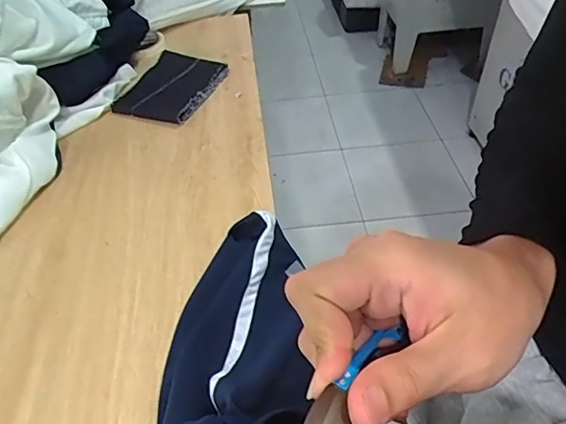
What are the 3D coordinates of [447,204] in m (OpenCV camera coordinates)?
(0.586, -0.028, 1.778)

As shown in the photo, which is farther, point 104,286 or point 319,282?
point 104,286

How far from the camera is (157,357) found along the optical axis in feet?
1.56

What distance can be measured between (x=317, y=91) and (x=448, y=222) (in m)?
1.04

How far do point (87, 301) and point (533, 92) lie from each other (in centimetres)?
47.6

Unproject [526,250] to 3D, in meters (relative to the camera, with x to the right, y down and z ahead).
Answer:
(0.132, 0.021, 0.273)

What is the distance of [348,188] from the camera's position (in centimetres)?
182.5

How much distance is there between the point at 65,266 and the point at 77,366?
0.14 m

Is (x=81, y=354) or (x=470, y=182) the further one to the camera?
(x=470, y=182)

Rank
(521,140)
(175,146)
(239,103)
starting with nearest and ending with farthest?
(521,140) < (175,146) < (239,103)

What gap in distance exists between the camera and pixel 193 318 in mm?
496

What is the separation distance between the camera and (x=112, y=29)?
79.9 centimetres

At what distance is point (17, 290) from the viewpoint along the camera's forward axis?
54.4cm

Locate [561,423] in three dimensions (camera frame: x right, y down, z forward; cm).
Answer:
(18.1, 13.7, 32.6)

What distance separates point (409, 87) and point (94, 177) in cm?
189.8

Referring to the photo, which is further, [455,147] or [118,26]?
[455,147]

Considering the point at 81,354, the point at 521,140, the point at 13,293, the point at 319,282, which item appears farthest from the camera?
the point at 13,293

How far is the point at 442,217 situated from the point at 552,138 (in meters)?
1.47

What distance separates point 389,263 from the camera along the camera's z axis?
0.22m

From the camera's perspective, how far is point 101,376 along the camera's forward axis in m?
0.47

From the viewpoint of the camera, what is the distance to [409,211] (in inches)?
69.72

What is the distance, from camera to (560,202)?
0.32 meters

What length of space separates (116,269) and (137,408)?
0.18 m
